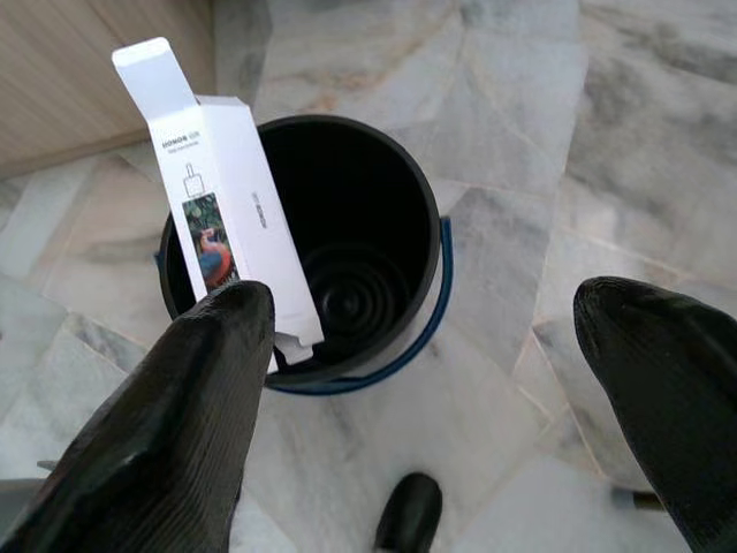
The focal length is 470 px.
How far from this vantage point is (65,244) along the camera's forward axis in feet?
2.84

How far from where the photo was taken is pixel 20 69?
2.113 feet

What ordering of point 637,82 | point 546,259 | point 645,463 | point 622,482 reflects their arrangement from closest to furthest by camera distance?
point 645,463 < point 622,482 < point 546,259 < point 637,82

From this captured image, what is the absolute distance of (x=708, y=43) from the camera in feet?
2.67

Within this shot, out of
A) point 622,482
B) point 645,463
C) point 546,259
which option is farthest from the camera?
point 546,259

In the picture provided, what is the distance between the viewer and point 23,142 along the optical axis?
79.8 cm

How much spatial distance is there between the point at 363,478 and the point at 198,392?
2.178ft

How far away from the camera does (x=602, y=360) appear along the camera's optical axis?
9.0 cm

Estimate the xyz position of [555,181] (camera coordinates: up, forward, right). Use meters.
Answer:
(0.146, 0.762, 0.314)

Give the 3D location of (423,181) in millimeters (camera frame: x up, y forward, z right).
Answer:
(91, 477, 60)

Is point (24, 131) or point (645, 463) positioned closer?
point (645, 463)

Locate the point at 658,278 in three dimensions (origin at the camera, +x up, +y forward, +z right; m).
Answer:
(-0.012, 0.696, 0.442)

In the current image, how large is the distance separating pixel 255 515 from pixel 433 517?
0.836ft

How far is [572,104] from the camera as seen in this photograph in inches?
31.60

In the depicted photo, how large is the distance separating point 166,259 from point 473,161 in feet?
1.73

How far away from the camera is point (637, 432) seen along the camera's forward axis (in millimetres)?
83

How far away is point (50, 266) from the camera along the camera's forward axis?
85.5cm

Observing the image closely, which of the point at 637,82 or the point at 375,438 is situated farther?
the point at 637,82

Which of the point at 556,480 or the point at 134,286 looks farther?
the point at 134,286

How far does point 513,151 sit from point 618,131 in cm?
17.9

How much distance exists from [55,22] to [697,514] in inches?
29.94

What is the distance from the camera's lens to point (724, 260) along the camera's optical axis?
0.69m

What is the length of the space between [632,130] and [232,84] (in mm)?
736
